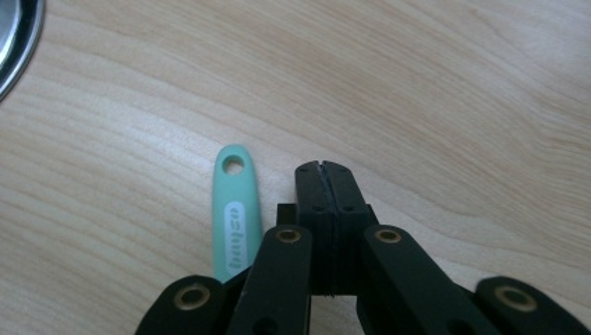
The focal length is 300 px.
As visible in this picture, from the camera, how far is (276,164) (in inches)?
4.69

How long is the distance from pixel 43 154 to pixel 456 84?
17.2cm

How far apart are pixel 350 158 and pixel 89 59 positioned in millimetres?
117

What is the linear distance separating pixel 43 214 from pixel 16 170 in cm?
2.1

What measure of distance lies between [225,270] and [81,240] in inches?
2.33

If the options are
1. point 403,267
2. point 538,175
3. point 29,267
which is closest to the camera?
point 403,267

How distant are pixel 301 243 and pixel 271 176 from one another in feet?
0.17

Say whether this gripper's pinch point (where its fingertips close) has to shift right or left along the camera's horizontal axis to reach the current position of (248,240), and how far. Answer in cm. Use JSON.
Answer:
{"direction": "left", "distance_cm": 2.4}

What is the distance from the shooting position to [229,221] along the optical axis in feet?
0.35

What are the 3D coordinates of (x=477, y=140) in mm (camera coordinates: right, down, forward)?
(77, -11, 127)

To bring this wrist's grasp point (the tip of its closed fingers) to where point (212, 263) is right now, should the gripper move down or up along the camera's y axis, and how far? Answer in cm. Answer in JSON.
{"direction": "down", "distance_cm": 2.7}

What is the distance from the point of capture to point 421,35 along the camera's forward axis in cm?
14.1

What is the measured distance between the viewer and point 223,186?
0.11 metres

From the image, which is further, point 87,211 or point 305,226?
point 87,211

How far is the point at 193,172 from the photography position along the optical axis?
11.6cm

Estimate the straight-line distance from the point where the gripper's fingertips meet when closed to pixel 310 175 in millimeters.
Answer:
21

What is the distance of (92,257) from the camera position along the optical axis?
10.6 centimetres

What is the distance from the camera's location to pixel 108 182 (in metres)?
0.11

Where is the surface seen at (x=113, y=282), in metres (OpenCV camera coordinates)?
(-0.063, 0.040, 0.104)

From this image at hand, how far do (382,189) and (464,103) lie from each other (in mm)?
55

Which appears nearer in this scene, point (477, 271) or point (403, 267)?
point (403, 267)

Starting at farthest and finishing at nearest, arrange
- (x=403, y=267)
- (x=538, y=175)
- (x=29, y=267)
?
(x=538, y=175), (x=29, y=267), (x=403, y=267)

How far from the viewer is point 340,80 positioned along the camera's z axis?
0.431ft

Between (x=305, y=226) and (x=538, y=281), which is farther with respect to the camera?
(x=538, y=281)

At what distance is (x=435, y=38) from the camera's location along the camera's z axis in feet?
0.46

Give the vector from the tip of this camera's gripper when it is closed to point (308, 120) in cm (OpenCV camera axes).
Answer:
(-0.3, -2.6, 1.3)

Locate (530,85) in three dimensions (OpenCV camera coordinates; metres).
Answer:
(0.107, -0.037, 0.136)
